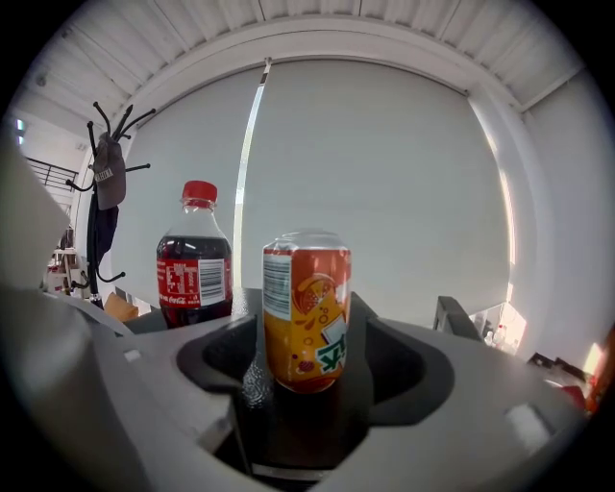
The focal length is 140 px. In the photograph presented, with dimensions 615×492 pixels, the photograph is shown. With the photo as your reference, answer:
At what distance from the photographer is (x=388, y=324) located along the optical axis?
6.5 centimetres

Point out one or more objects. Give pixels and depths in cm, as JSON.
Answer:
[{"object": "orange can", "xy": [306, 309], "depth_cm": 7.5}]

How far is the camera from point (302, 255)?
0.248ft

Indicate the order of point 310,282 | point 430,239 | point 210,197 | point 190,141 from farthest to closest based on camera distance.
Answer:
point 190,141
point 430,239
point 210,197
point 310,282

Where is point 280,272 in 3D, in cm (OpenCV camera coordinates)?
(-1.5, 1.5, 7.8)

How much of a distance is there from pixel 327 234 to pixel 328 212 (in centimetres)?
9.2

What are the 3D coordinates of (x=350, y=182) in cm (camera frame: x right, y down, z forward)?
(18.3, -27.4, 58.1)

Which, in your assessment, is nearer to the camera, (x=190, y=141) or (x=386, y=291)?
(x=386, y=291)

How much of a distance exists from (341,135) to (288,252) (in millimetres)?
759

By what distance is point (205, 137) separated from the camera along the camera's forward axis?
2.143ft

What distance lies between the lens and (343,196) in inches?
22.92

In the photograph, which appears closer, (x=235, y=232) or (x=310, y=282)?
(x=310, y=282)

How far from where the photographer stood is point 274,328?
0.084m

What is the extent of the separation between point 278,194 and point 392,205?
1.637 ft

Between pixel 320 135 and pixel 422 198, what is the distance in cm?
56.4

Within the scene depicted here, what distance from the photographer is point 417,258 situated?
0.551 m

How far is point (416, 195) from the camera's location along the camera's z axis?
21.79 inches

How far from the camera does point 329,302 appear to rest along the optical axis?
0.077 m
